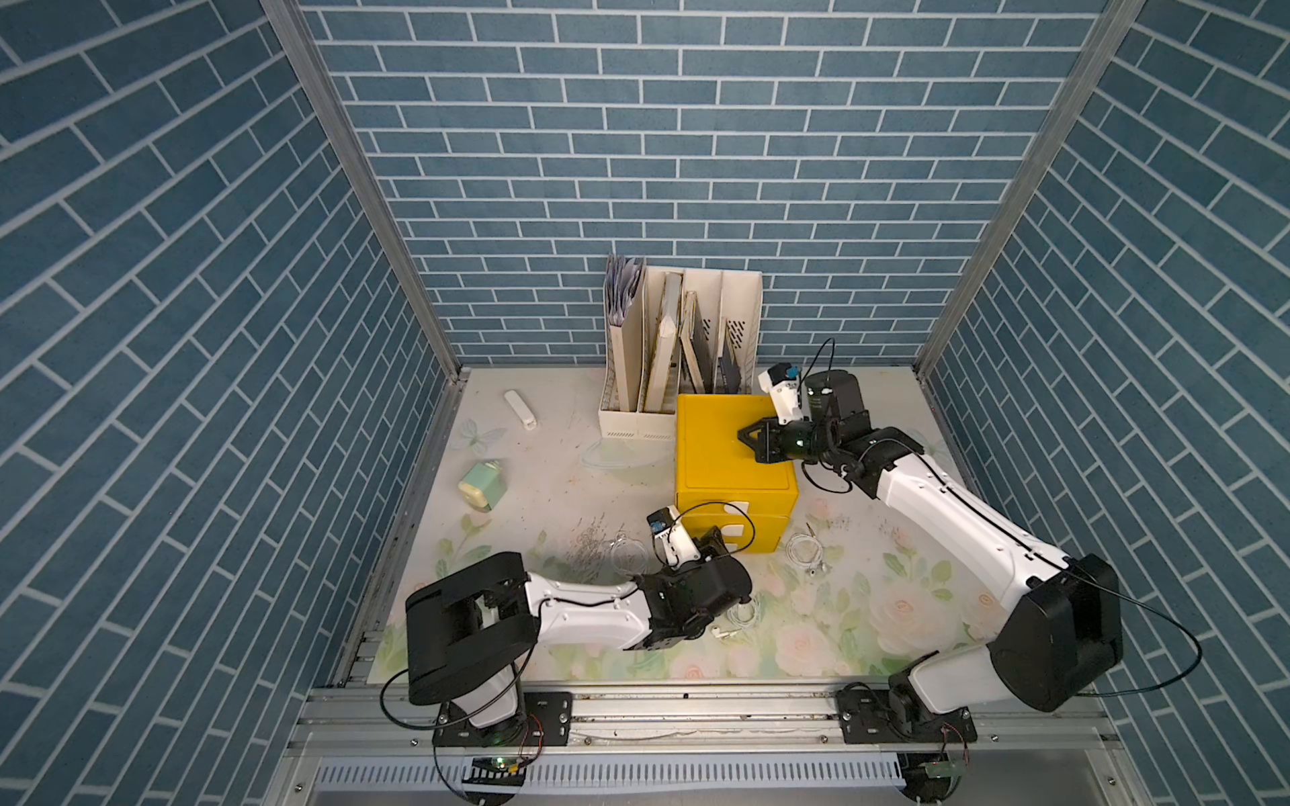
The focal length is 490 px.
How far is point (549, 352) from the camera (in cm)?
124.5
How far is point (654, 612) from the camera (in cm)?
59.9
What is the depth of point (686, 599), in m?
0.633
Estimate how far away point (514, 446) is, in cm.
108.4
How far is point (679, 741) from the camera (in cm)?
74.1
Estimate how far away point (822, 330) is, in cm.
119.1
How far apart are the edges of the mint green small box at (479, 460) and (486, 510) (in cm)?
9.7
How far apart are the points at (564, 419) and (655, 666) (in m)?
0.557
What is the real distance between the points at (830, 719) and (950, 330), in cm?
88.2
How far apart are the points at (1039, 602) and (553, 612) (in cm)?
42.9
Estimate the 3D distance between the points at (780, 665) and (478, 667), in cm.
54.4
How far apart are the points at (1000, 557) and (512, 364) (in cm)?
110.8
